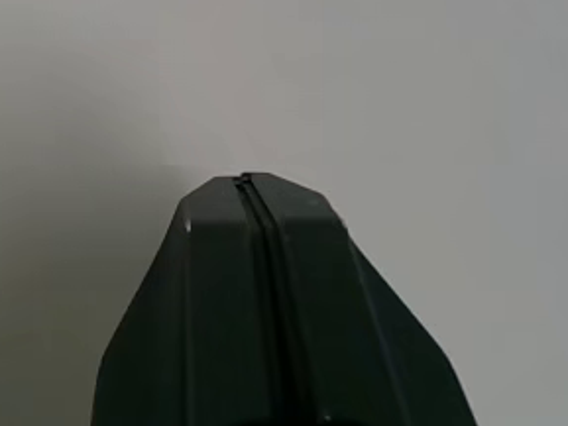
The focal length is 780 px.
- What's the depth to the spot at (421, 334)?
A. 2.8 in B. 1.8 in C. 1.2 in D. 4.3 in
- A
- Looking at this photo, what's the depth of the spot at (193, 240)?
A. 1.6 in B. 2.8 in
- B
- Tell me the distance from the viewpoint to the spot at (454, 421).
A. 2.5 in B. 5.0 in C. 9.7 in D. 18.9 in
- A
